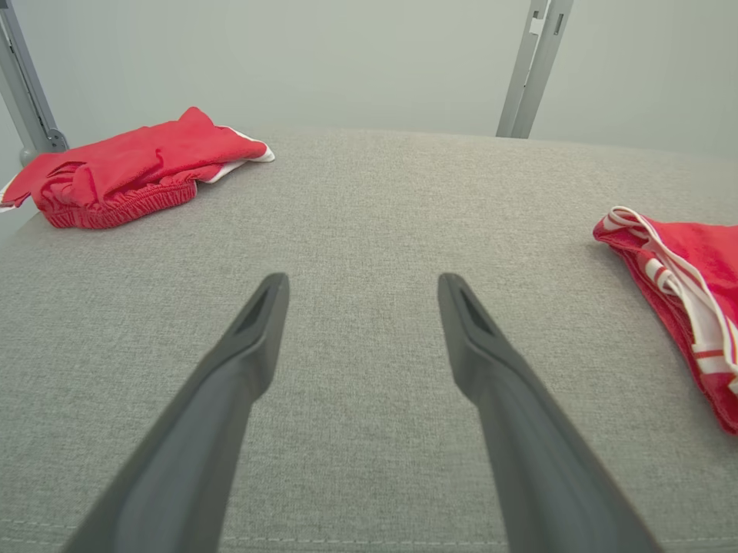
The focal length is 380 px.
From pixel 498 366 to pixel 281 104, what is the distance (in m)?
0.81

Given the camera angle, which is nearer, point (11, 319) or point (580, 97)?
point (11, 319)

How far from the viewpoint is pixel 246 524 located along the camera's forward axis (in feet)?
0.56

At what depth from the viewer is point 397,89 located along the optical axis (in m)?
0.75

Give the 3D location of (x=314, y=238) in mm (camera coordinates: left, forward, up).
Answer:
(42, 288, 30)

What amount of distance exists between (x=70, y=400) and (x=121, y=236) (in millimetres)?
139

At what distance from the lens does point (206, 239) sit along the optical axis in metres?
0.28

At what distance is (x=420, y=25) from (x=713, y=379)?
0.71m

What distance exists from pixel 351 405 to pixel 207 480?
14.7 cm

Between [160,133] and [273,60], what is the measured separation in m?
0.43

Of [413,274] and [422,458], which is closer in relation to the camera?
[422,458]

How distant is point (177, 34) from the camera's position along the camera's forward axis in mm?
672

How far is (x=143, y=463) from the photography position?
0.185 feet

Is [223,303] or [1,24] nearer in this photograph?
[223,303]

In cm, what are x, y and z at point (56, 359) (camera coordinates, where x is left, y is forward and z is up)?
(17.7, 20.1, -4.7)

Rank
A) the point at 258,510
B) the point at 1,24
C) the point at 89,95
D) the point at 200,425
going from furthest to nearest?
1. the point at 89,95
2. the point at 1,24
3. the point at 258,510
4. the point at 200,425

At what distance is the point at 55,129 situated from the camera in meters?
0.75

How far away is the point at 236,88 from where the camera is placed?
2.431ft

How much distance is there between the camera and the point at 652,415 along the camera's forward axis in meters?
0.21

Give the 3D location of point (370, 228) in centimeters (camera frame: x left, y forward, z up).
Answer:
(-0.2, 30.1, 3.9)

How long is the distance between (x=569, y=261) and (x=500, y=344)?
240 millimetres

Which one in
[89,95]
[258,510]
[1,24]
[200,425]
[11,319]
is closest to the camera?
[200,425]

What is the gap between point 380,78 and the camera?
0.74 meters
